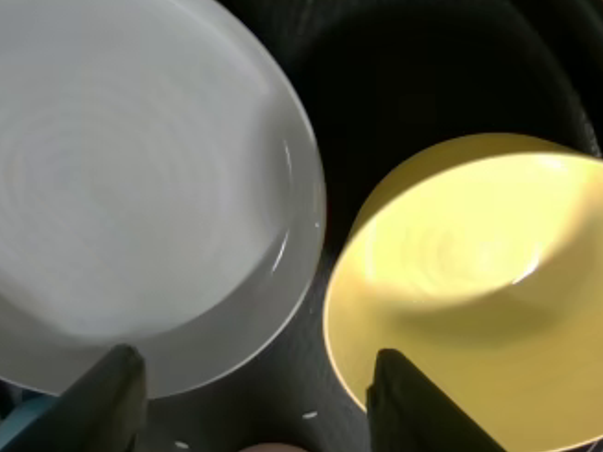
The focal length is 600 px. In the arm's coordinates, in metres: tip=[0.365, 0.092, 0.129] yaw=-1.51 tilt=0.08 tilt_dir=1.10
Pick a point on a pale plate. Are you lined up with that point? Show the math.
Pale plate: at (67, 141)
Where the gripper would land: (279, 117)
Offset right in the image ≈ -0.082 m
Offset up in the image ≈ -0.013 m
Image right, in the arm's axes = (cos(yaw), sin(yaw)) = (cos(-1.51), sin(-1.51)) = (0.061, -0.998)
Image up, in the arm's axes = (-sin(yaw), cos(yaw)) = (0.998, 0.061)
Move = offset right · image right + offset up · image up = -0.082 · (0.061, -0.998) + (-0.013) · (0.998, 0.061) = (-0.018, 0.081) m
Target = tip + move = (0.365, 0.092) + (-0.018, 0.081) = (0.347, 0.173) m
Distance to move = √((-0.018)² + 0.081²) = 0.083 m
Lined up (within 0.02 m)? 0.083 ≥ 0.02, so no
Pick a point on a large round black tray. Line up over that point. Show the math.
Large round black tray: at (436, 30)
Where the gripper would land: (279, 117)
Offset right in the image ≈ 0.052 m
Offset up in the image ≈ 0.032 m
Image right, in the arm's axes = (cos(yaw), sin(yaw)) = (cos(-1.51), sin(-1.51)) = (0.061, -0.998)
Image up, in the arm's axes = (-sin(yaw), cos(yaw)) = (0.998, 0.061)
Move = offset right · image right + offset up · image up = 0.052 · (0.061, -0.998) + 0.032 · (0.998, 0.061) = (0.035, -0.050) m
Target = tip + move = (0.365, 0.092) + (0.035, -0.050) = (0.400, 0.042) m
Distance to move = √(0.035² + (-0.050)²) = 0.061 m
Lined up to begin with (within 0.02 m)? 0.061 ≥ 0.02, so no
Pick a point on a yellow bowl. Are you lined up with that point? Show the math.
Yellow bowl: at (526, 272)
Where the gripper would land: (279, 117)
Offset right in the image ≈ 0.096 m
Offset up in the image ≈ -0.061 m
Image right, in the arm's axes = (cos(yaw), sin(yaw)) = (cos(-1.51), sin(-1.51)) = (0.061, -0.998)
Image up, in the arm's axes = (-sin(yaw), cos(yaw)) = (0.998, 0.061)
Move = offset right · image right + offset up · image up = 0.096 · (0.061, -0.998) + (-0.061) · (0.998, 0.061) = (-0.055, -0.100) m
Target = tip + move = (0.365, 0.092) + (-0.055, -0.100) = (0.310, -0.008) m
Distance to move = √((-0.055)² + (-0.100)²) = 0.114 m
Lined up (within 0.02 m)? 0.114 ≥ 0.02, so no
